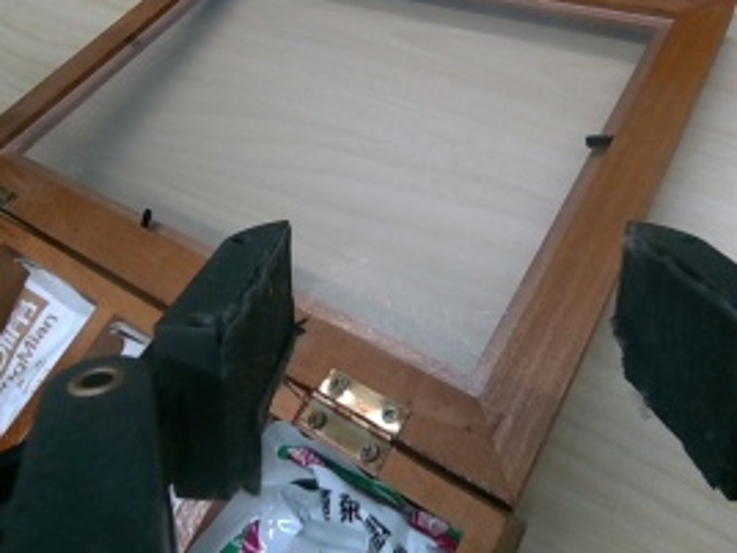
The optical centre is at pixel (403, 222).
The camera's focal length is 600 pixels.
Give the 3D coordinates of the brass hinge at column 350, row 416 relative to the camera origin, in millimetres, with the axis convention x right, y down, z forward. (-13, 47, 144)
